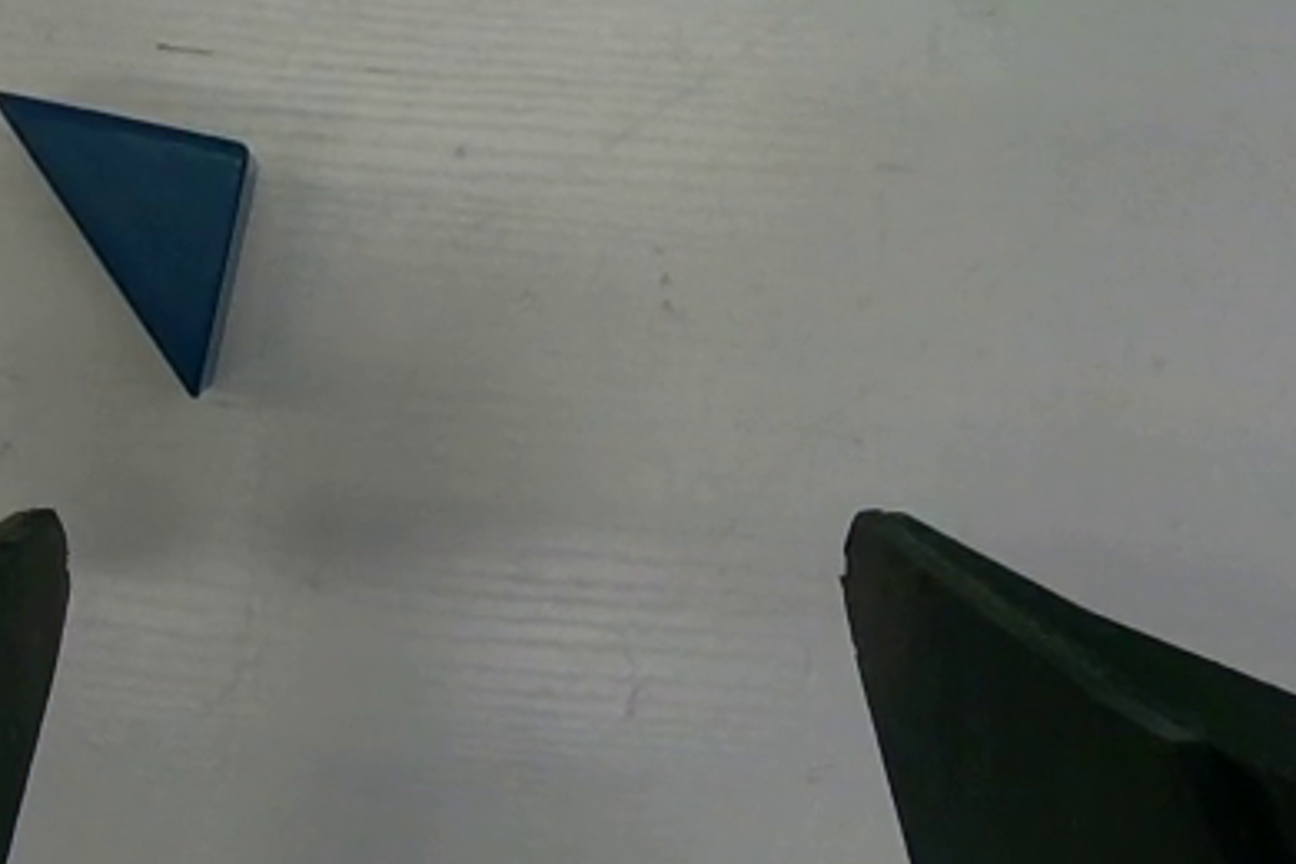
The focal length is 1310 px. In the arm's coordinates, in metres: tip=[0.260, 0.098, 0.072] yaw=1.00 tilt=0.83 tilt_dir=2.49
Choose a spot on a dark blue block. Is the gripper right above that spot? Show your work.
Dark blue block: pixel (154, 194)
Spot straight below the gripper: (426, 431)
Error right in the image ≈ -0.043 m
Error up in the image ≈ 0.040 m
Image right, in the arm's axes = (cos(yaw), sin(yaw)) = (cos(1.00), sin(1.00)) = (0.540, 0.841)
Image up, in the arm's axes = (-sin(yaw), cos(yaw)) = (-0.841, 0.540)
Move = error right × image right + error up × image up = -0.043 × (0.540, 0.841) + 0.040 × (-0.841, 0.540) = (-0.057, -0.015) m
New position = tip + move = (0.260, 0.098) + (-0.057, -0.015) = (0.203, 0.083) m
Length of the move = √((-0.057)² + (-0.015)²) = 0.059 m
Lined up (within 0.02 m)? 0.059 ≥ 0.02, so no
